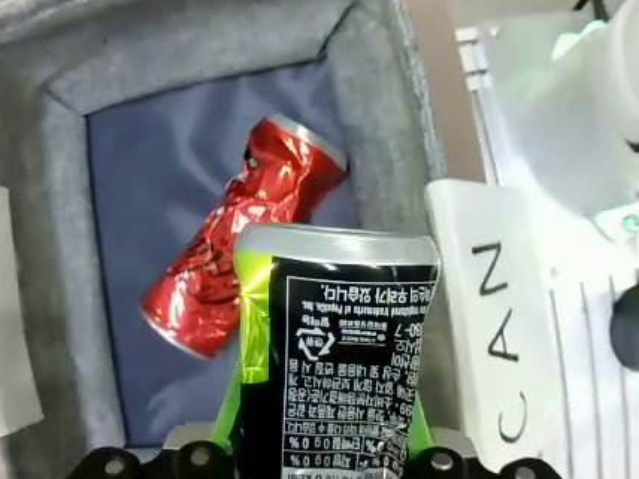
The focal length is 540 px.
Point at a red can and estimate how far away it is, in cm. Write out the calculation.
Position in the image: (291, 169)
Edges: (167, 337), (312, 133)
Size in pixels = √((312 - 167)² + (337 - 133)²) = 250 px
Real size ≈ 12.8 cm
Distance from the camera = focal length · real size / size in pixels = 540 · 12.8 / 250 = 27.6 cm
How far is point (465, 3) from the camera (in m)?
0.94
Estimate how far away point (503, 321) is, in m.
0.22
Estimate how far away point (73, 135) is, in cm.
31.9
